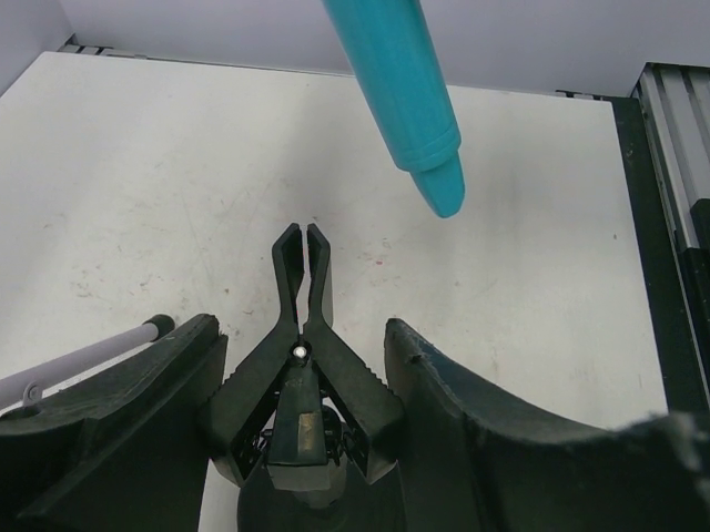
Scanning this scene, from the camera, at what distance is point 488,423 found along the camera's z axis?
0.228 feet

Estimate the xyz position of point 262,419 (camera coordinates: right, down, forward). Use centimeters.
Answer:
(-2.3, 3.7, 11.5)

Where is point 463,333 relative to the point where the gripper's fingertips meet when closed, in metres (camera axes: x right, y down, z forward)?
(0.100, 0.033, 0.231)

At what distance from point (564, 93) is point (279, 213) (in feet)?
1.25

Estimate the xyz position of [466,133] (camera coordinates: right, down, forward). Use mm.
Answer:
(115, -138, 511)

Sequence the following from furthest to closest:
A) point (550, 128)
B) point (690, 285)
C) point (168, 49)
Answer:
point (168, 49) → point (550, 128) → point (690, 285)

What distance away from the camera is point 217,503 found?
303 mm

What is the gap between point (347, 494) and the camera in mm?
294

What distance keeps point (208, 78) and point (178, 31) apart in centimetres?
11.6

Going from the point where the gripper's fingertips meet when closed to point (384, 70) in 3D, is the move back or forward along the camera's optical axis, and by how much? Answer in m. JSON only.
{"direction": "forward", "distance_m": 0.036}

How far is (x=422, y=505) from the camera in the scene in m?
0.10

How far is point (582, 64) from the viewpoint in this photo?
57.8cm

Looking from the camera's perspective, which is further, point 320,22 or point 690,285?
point 320,22

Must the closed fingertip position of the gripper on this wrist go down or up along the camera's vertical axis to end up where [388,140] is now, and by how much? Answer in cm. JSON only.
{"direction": "up", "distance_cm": 7.3}

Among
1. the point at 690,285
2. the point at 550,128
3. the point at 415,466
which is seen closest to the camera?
the point at 415,466

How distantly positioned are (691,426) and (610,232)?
1.489 ft

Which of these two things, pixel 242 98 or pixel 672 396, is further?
pixel 242 98

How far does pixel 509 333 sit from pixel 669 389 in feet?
0.38

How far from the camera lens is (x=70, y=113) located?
1.722 feet

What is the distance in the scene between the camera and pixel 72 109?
0.53 meters

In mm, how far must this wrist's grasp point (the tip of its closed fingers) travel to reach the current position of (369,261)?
270

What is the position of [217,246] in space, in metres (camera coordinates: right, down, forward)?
(-0.123, -0.017, 0.421)

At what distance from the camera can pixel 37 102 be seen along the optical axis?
1.759 ft

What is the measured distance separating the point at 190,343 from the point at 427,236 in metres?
0.34

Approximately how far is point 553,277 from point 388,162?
0.19 m

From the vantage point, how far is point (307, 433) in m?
0.11
